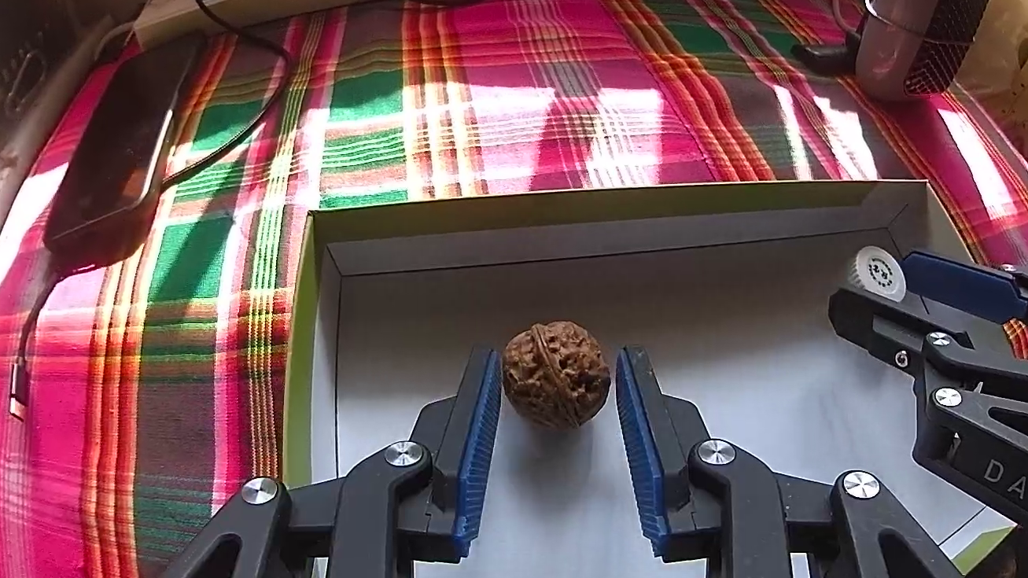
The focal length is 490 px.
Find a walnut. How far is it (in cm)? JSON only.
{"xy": [558, 375], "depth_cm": 11.8}
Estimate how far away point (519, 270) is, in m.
0.16
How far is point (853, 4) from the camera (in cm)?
37.0
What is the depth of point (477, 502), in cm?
7.7
